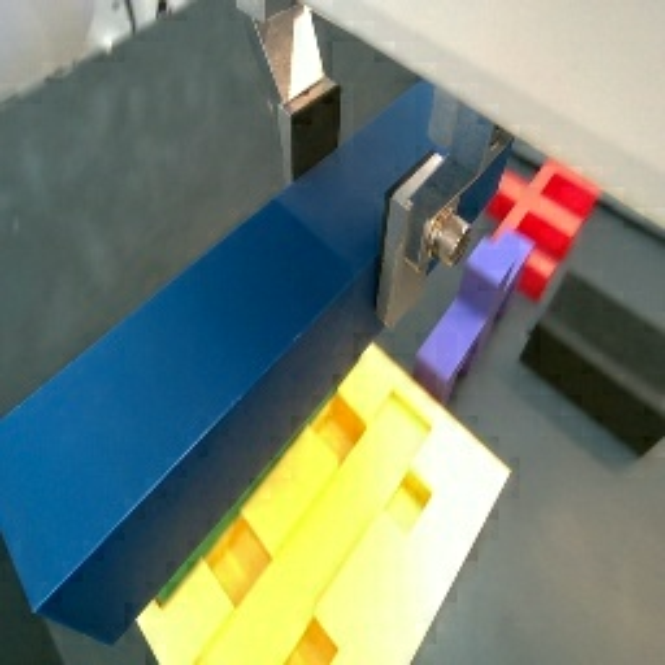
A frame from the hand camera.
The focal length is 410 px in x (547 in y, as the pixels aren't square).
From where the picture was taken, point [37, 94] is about 35.5 centimetres away.
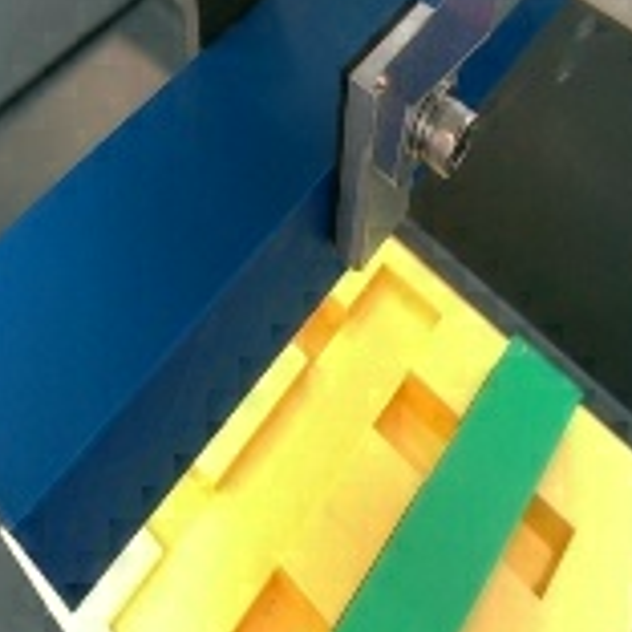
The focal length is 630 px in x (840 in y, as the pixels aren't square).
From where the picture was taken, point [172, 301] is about 11.5 centimetres away.
